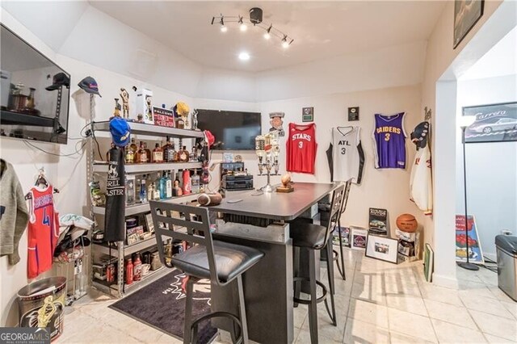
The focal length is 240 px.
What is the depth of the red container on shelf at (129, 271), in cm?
246.7
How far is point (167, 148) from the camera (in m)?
2.977
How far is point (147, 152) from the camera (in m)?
2.773
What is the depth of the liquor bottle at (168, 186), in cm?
296.3
